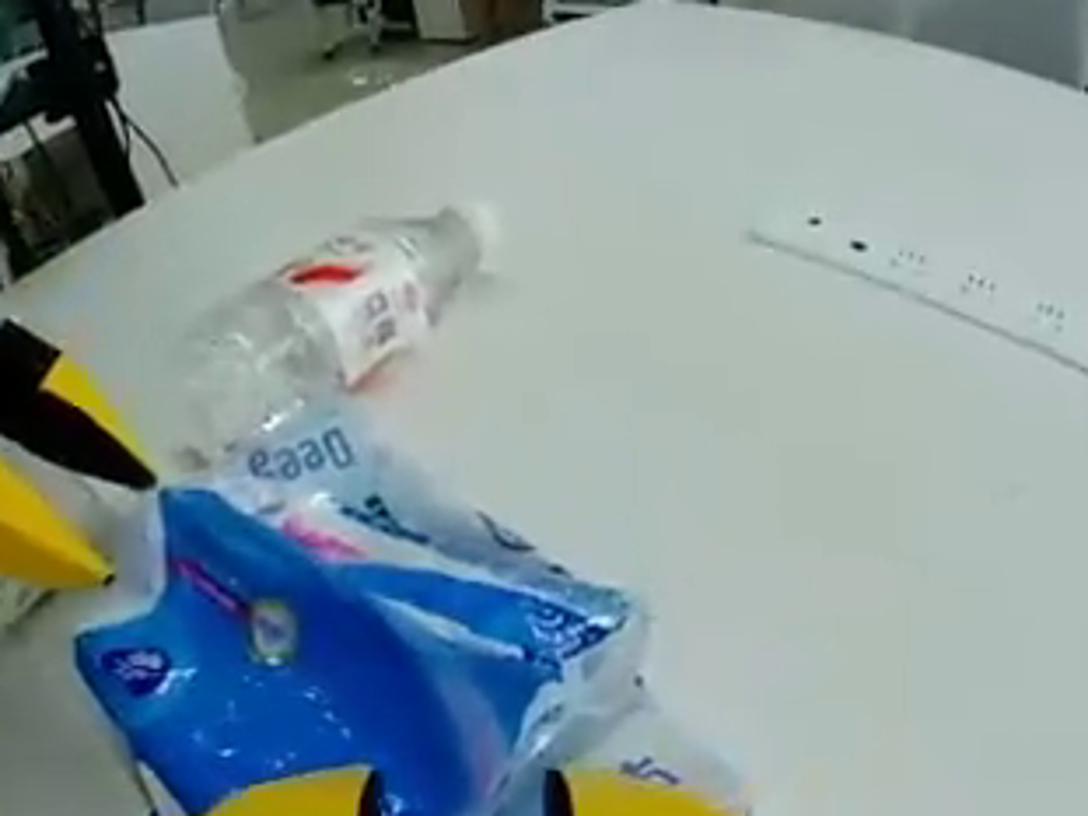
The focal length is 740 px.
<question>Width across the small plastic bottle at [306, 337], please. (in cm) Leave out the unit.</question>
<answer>5.6</answer>
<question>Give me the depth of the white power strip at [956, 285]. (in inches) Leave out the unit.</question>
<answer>12.0</answer>
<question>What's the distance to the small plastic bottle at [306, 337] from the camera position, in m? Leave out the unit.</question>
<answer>0.287</answer>
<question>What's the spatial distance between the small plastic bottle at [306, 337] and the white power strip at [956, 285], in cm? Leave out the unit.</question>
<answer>31.9</answer>
